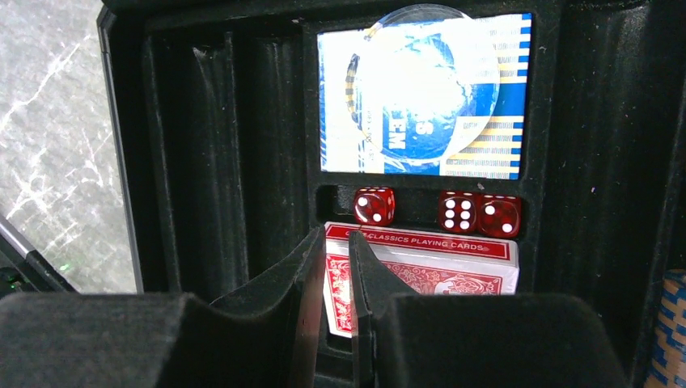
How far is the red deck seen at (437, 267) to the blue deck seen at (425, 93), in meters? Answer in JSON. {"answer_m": 0.075}
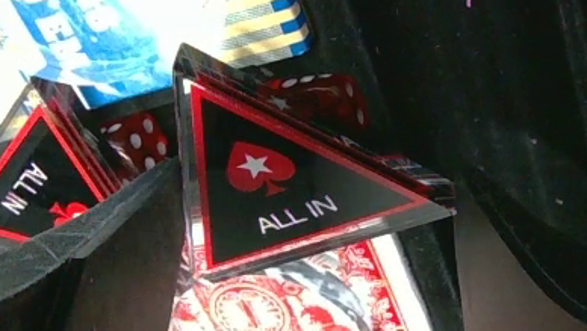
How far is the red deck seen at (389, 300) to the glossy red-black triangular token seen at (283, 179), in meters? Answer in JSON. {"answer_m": 0.058}
